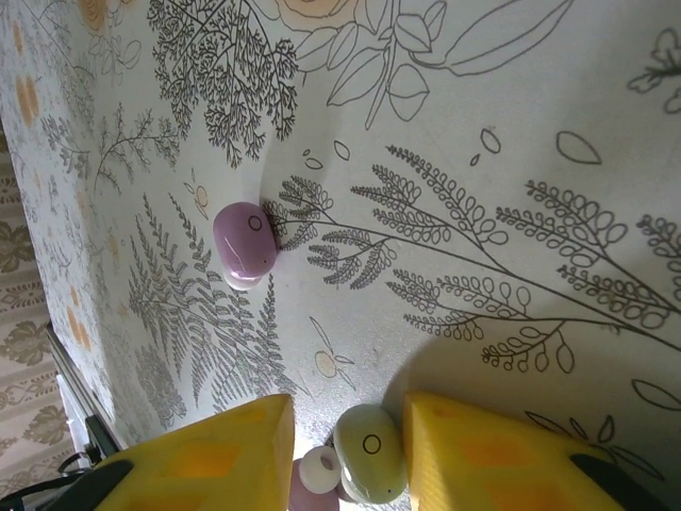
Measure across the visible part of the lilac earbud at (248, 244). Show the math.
Physical size ≈ 1.5 cm
Edges: (219, 252), (273, 238)
Size in pixels = sqrt((273 - 219)^2 + (252 - 238)^2) = 56 px
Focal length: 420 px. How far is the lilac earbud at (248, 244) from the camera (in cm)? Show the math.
Depth = focal length * physical size / size in pixels = 420 * 1.5 / 56 = 11.2 cm
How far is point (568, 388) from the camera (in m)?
0.068
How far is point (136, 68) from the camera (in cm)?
16.0
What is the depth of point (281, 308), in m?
0.124
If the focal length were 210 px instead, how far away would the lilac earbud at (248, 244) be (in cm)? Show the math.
Depth = focal length * physical size / size in pixels = 210 * 1.5 / 56 = 5.6 cm
